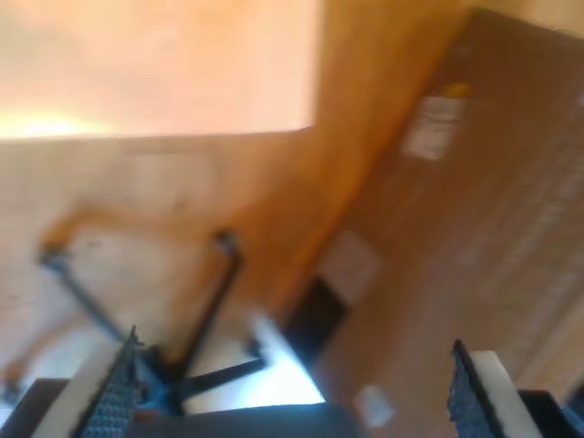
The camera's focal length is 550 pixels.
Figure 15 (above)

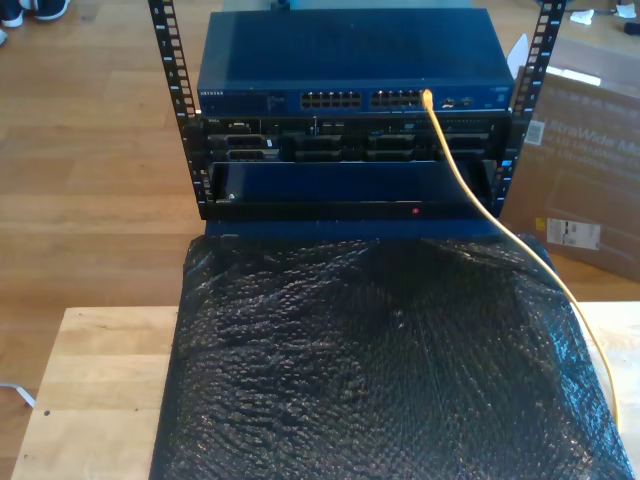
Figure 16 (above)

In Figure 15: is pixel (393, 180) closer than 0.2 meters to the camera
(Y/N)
N.
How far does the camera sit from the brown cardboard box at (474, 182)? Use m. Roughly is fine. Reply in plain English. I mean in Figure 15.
Along the camera's viewing axis, the brown cardboard box at (474, 182) is 0.40 meters out.
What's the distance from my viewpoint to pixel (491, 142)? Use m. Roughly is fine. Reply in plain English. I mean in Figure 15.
The z-distance from the camera to pixel (491, 142) is 0.39 meters.
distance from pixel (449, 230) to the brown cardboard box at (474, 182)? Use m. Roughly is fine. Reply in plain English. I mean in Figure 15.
The distance from pixel (449, 230) to the brown cardboard box at (474, 182) is 0.04 meters.
